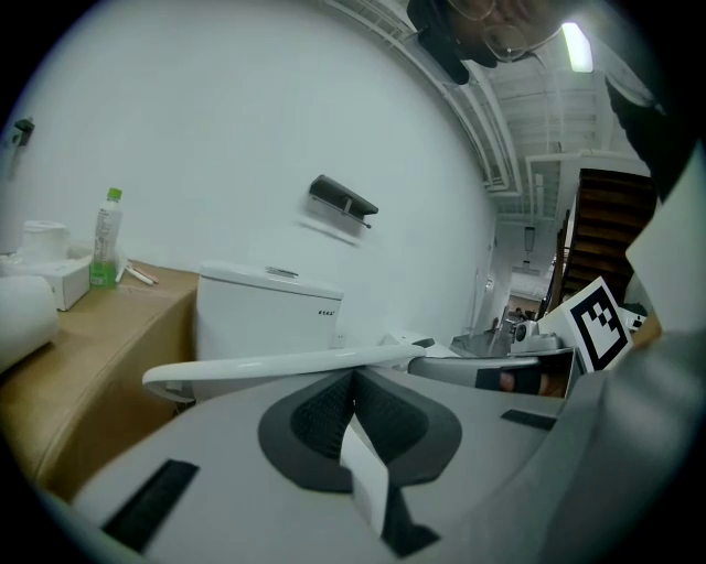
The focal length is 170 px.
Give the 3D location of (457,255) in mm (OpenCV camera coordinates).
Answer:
(1013, -258, 1414)

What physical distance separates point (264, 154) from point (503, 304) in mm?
5868

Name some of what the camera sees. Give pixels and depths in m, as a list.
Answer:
- tank (270, 314): 0.357 m
- lid (277, 365): 0.086 m

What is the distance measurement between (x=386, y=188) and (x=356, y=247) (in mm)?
371

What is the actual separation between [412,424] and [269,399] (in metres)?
0.063

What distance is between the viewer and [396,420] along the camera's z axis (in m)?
0.064

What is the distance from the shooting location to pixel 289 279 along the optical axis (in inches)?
15.65

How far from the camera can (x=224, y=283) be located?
0.295m

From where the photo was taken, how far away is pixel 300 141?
52.5cm

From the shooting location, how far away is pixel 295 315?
39.0 cm

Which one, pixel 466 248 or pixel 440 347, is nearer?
pixel 440 347

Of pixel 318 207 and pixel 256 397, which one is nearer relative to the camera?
pixel 256 397

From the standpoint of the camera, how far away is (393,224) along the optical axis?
2.854 feet

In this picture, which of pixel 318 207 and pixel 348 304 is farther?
pixel 348 304

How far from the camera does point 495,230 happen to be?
2.383 m

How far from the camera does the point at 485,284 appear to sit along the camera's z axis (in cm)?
228.0

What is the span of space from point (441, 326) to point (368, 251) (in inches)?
46.49

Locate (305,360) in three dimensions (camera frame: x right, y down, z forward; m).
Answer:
(-0.027, 0.046, 0.091)
